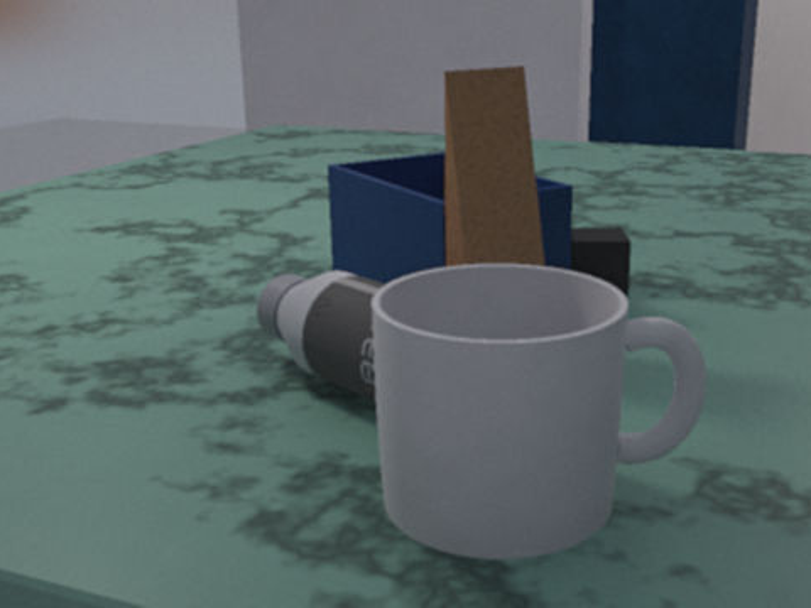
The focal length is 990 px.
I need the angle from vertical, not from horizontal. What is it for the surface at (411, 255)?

Around 0°

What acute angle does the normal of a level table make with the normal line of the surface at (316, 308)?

Around 50°

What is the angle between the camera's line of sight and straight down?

Around 72°

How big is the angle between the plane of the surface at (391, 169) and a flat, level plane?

Around 90°

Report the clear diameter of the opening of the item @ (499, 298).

Around 2.9 inches

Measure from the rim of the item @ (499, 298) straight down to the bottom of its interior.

Around 2.4 inches

